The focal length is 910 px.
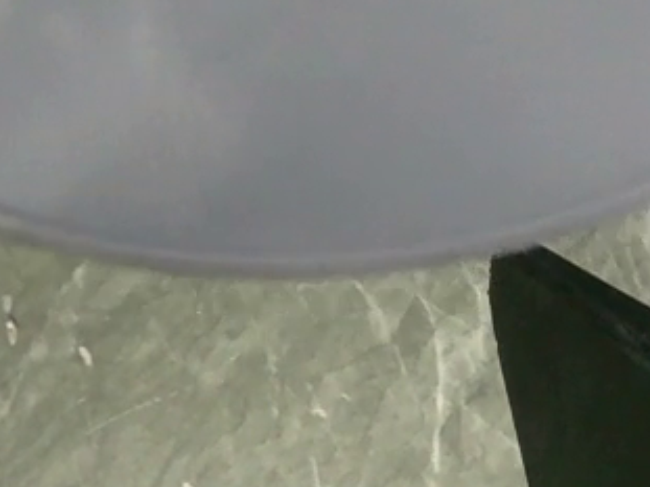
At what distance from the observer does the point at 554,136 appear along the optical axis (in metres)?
0.104

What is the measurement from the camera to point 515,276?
0.137 m

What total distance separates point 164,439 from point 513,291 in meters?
0.263

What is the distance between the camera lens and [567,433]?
0.388 ft

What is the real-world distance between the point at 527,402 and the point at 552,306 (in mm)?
19

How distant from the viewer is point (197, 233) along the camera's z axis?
10.3cm

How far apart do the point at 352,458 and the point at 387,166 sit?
0.283m

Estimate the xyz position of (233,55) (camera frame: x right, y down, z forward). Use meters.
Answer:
(-0.011, -0.022, 0.102)

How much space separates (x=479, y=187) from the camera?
104mm

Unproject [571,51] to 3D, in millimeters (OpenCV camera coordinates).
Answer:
(28, -22, 103)

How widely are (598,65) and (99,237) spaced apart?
60 millimetres

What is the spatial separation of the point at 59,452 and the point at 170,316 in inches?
2.87

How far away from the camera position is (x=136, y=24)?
10.1 centimetres

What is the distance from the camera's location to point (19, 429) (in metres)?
0.376

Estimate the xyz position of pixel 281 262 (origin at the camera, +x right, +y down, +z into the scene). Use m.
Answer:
(-0.005, 0.002, 0.104)

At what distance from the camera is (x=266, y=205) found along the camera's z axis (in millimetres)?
103

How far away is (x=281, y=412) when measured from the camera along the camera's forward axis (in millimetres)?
371
